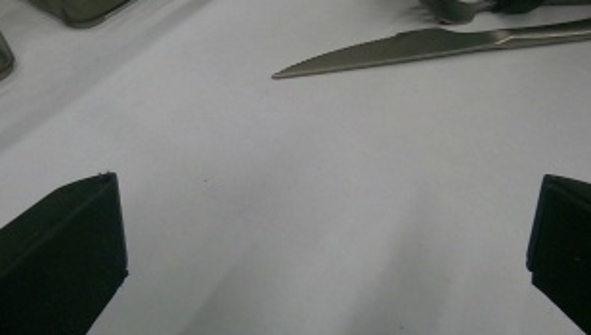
The depth at the knife seen at (458, 39) is 214 millimeters.
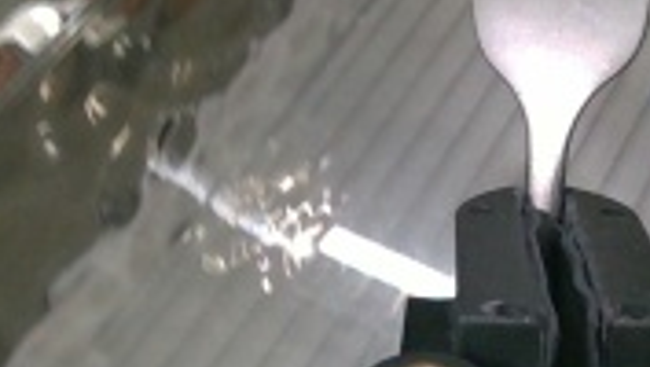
The depth at the spot at (416, 155) is 213 millimeters.
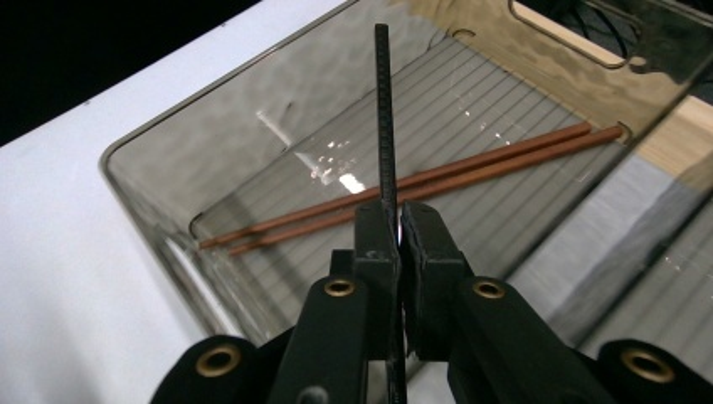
The depth at the spot at (283, 128) is 232 millimeters.
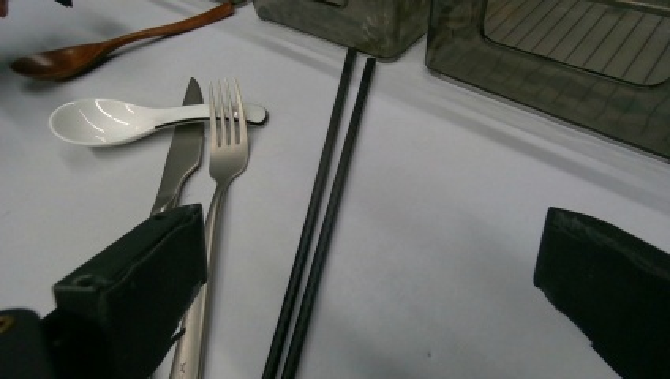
The depth at the spot at (277, 46) is 268 millimeters.
